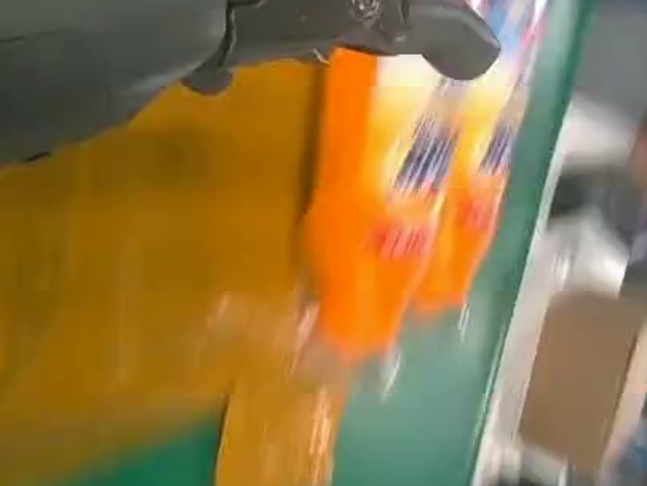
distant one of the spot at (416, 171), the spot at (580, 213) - the spot at (580, 213)
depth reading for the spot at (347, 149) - 37.1 cm
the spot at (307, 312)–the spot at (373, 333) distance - 5.4 cm
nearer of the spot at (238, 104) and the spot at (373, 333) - the spot at (238, 104)
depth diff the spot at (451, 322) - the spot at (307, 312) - 19.6 cm
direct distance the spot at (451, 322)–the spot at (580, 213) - 31.9 cm
